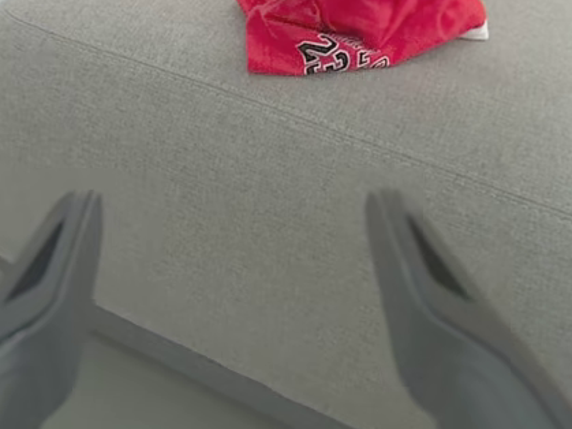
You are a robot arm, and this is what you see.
**Question:** At what distance from the camera does the spot at pixel (496, 84) appear? No need to be exact.
**Answer:** 45cm.

**Question:** How far does the camera sit from the spot at pixel (105, 77)? No need to be exact.
**Answer:** 46cm.

**Question:** What's the distance to the grey seat at (329, 175) from the camera position? No need to be exact.
**Answer:** 43cm.

**Question:** Is it the case that the spot at pixel (120, 185) lies farther from the camera than the spot at pixel (470, 413)? Yes or no?
**Answer:** Yes.

